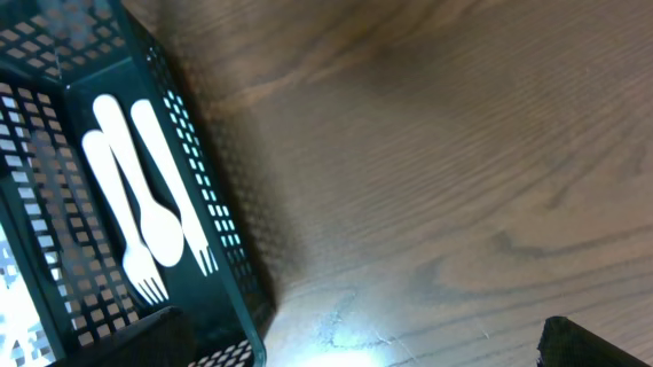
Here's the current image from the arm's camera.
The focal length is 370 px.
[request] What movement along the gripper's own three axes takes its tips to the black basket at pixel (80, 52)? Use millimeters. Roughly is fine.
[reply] 231 millimetres to the left, 60 millimetres up and 249 millimetres forward.
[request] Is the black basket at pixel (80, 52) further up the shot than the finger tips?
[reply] Yes.
